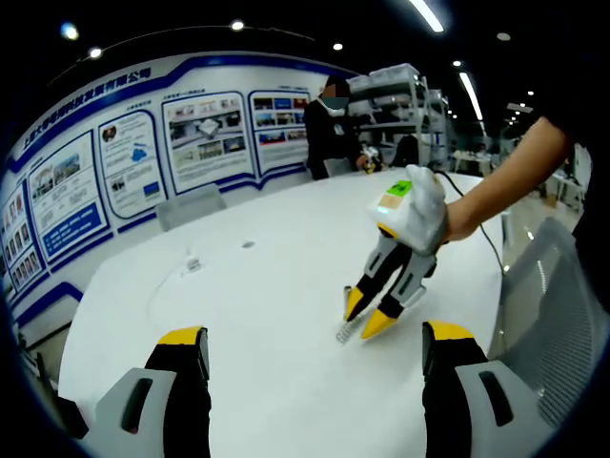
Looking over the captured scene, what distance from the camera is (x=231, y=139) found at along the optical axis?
1969 mm

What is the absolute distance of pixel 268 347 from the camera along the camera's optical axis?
0.812ft

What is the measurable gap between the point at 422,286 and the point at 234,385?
0.258m

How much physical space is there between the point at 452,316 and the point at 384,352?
12.5 centimetres

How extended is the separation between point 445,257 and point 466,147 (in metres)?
5.114

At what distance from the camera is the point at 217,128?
1824 millimetres

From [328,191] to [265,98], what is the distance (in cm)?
186.1

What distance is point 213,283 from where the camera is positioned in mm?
406

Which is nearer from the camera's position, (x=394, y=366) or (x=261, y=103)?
(x=394, y=366)

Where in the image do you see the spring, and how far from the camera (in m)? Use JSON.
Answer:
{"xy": [343, 332], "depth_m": 0.255}

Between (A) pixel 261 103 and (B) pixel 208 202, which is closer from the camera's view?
(B) pixel 208 202

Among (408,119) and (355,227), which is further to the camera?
(408,119)

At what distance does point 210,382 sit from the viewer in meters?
0.190

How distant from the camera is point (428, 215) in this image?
0.159 metres

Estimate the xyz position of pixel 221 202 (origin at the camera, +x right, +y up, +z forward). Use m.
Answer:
(-0.555, 0.193, 1.160)

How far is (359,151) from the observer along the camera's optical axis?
161.7 centimetres

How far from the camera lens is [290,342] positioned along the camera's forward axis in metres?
0.254

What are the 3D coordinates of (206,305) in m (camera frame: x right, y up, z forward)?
(-0.203, -0.140, 0.338)
